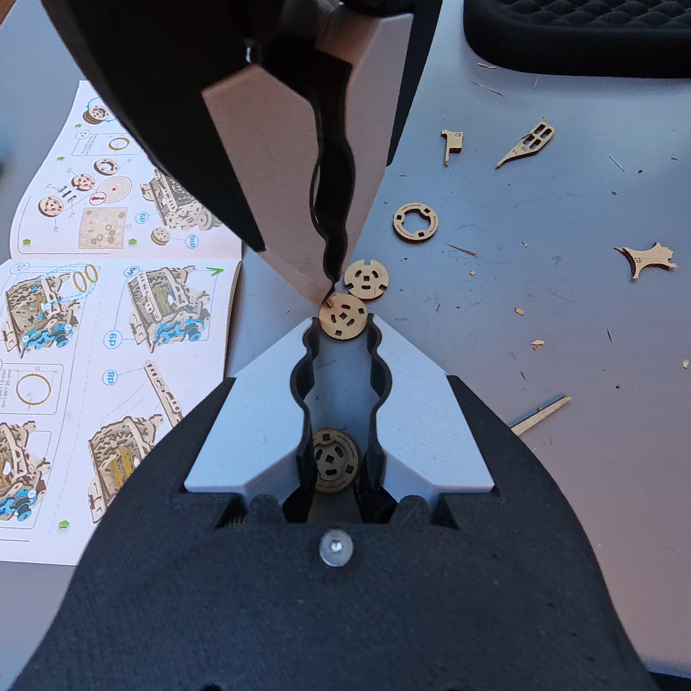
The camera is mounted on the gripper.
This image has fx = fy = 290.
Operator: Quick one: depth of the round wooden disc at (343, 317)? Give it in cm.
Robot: About 16 centimetres.
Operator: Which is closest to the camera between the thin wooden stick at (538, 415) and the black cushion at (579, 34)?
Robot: The thin wooden stick.
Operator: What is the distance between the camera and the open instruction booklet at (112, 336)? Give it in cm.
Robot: About 15 centimetres.
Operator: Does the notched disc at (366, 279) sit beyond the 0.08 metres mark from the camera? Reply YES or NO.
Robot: YES.
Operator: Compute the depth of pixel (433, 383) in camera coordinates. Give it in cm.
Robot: About 9 centimetres.
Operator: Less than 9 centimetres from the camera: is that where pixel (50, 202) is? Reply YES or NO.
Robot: NO.
